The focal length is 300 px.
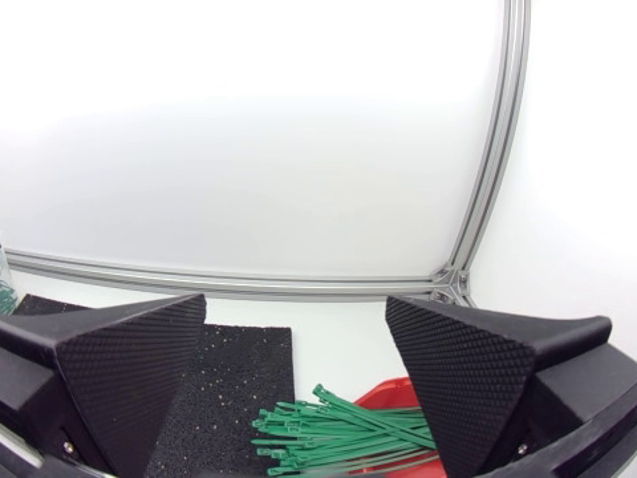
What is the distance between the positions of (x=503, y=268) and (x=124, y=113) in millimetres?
745

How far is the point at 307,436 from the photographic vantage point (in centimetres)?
27.4

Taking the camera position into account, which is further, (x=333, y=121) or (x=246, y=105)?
(x=333, y=121)

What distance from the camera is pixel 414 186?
545mm

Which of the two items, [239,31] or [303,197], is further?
[303,197]

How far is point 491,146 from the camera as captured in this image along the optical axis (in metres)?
0.49

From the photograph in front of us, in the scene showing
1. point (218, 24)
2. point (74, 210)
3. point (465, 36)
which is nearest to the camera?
point (218, 24)

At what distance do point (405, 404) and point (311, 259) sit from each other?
1.115 ft

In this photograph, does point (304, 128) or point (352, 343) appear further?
point (352, 343)

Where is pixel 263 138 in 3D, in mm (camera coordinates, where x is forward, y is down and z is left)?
(468, -164, 89)

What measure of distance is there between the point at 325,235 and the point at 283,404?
0.34 m

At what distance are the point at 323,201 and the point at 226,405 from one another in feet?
1.24

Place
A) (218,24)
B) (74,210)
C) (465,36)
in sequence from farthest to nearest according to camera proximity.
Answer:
(74,210), (465,36), (218,24)

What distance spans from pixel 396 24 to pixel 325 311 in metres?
0.54

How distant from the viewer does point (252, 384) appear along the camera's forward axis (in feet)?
1.34

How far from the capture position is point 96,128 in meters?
0.41

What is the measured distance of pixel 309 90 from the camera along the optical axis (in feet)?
1.43

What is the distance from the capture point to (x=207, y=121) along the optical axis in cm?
43.9

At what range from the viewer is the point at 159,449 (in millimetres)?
283

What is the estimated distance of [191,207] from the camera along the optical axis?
20.31 inches

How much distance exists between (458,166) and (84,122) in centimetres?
71.2

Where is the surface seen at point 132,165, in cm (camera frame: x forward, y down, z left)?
(45.5, -13.0, 33.3)

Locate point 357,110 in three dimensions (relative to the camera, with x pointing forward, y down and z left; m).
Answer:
(0.461, -0.209, -0.066)
